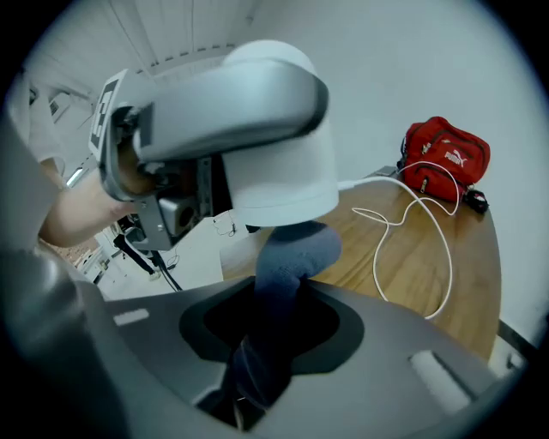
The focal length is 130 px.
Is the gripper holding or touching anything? It appears to be touching a white cylindrical object with a white cable attached.
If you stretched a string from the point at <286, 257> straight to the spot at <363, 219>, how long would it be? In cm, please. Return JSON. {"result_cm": 36.4}
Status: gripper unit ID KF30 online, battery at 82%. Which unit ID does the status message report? The reported unit ID is KF30.
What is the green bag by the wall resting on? The bag is actually red, and it is resting on a wooden table.
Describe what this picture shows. A fisheye view from a gripper shows a dark blue soft-looking piece in front of a white cylindrical device with a cable, with a wooden table, a bag and a pale wall behind.
